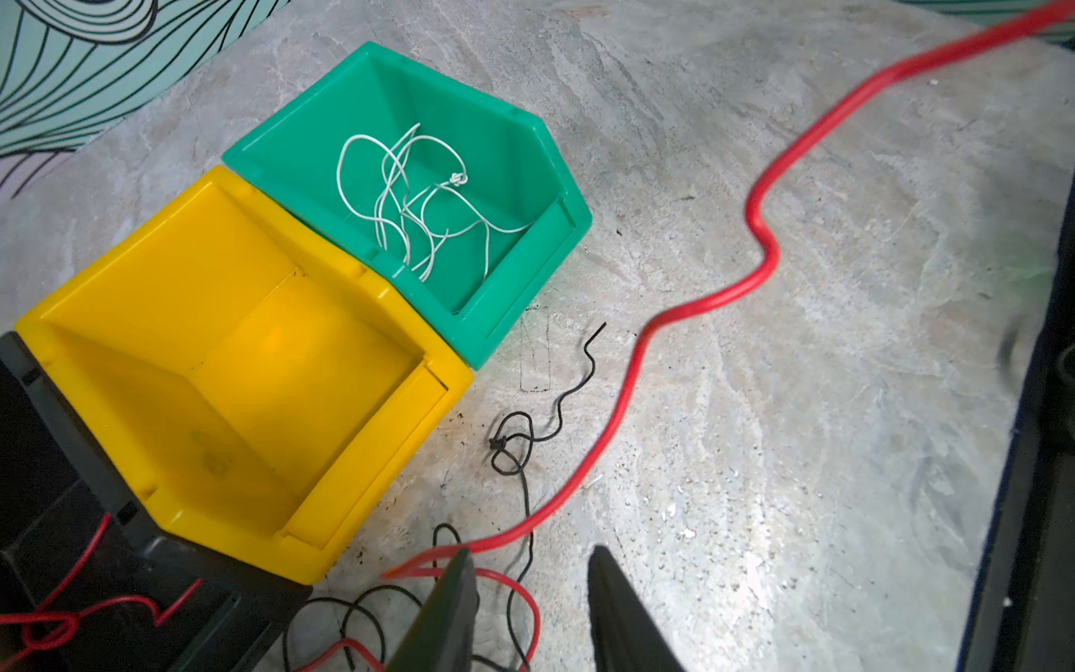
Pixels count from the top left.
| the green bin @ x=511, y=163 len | 184 millimetres |
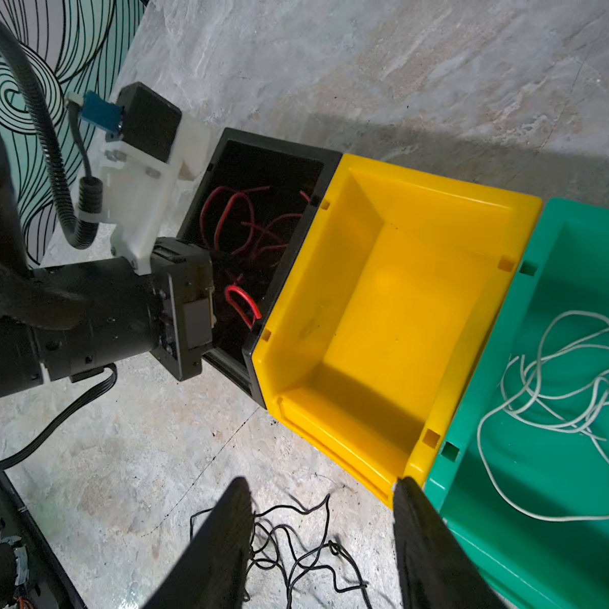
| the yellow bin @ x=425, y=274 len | 179 millimetres |
